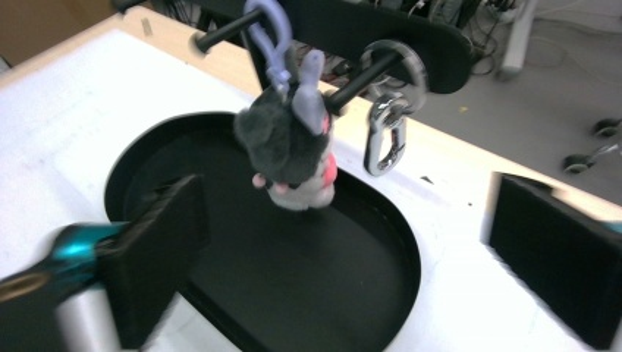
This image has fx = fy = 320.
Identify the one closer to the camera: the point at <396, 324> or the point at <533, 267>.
the point at <533, 267>
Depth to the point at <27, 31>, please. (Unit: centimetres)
143.6 centimetres
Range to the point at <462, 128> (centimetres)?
117.9 centimetres
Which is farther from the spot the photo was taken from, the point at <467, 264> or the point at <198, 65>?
the point at <198, 65>
